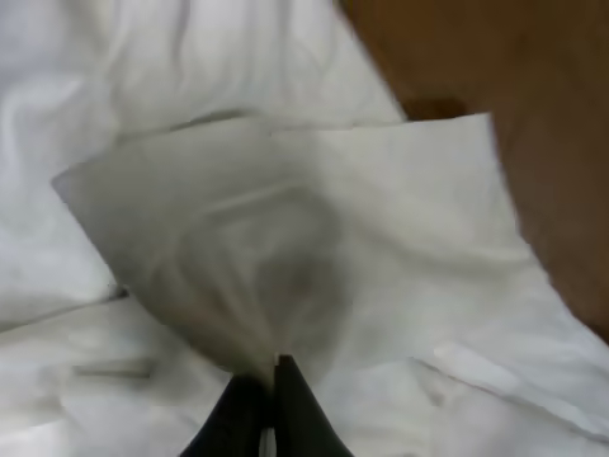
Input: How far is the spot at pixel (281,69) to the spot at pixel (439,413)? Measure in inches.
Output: 8.0
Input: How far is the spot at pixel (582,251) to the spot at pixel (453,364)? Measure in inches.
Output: 4.6
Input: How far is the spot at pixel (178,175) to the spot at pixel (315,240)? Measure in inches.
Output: 2.1
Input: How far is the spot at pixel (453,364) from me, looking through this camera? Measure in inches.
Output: 9.1
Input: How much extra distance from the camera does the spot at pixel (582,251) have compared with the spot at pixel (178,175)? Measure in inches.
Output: 5.9
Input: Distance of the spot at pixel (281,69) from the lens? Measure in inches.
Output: 4.8
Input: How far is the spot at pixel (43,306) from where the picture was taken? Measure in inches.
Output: 4.4
